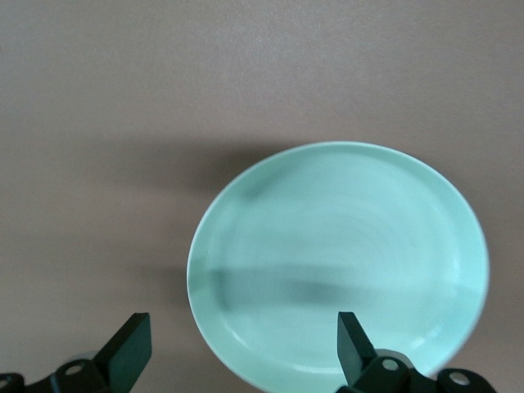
Wrist-cam up/down from the gripper axis toward the green plate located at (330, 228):
up
the green plate lateral position vs fingertips:
5.3 centimeters right
tool tip to the green plate along axis:
4.6 centimeters
